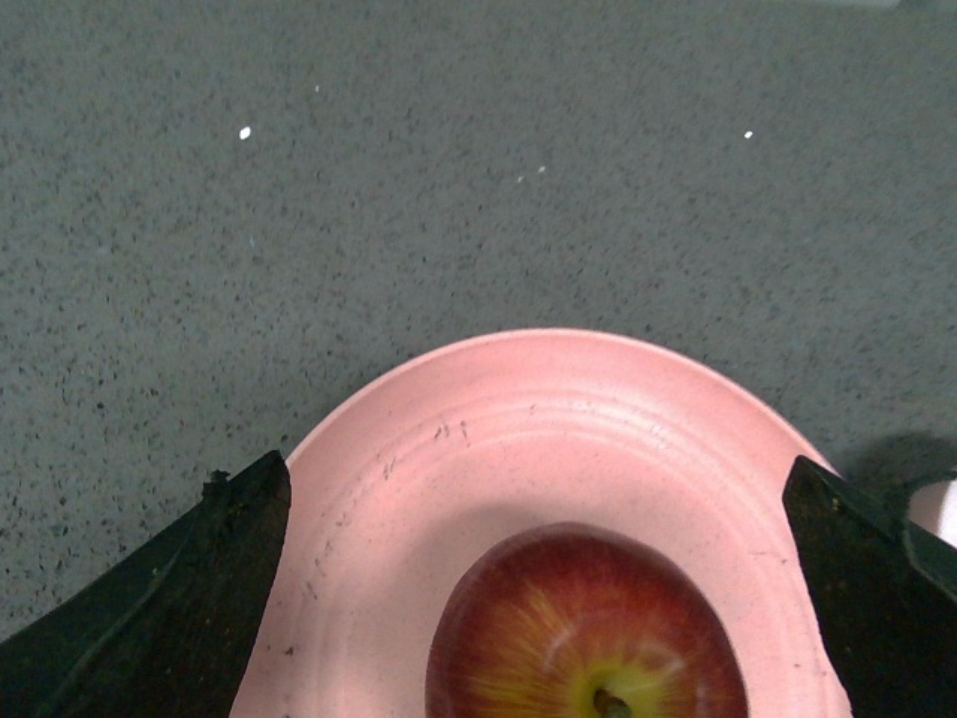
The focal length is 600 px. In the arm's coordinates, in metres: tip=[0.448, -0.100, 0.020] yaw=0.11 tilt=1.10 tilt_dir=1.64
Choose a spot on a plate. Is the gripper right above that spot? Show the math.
Plate: pixel (494, 437)
Spot straight below the gripper: (494, 558)
Offset right in the image ≈ 0.007 m
Offset up in the image ≈ 0.059 m
Image right, in the arm's axes = (cos(yaw), sin(yaw)) = (cos(0.11), sin(0.11)) = (0.994, 0.110)
Image up, in the arm's axes = (-sin(yaw), cos(yaw)) = (-0.110, 0.994)
Move = offset right * image right + offset up * image up = 0.007 * (0.994, 0.110) + 0.059 * (-0.110, 0.994) = (0.000, 0.059) m
Target = tip + move = (0.448, -0.100) + (0.000, 0.059) = (0.448, -0.041) m
Distance to move = sqrt(0.000^2 + 0.059^2) = 0.059 m
Lined up (within 0.02 m)? 0.059 >= 0.02, so no
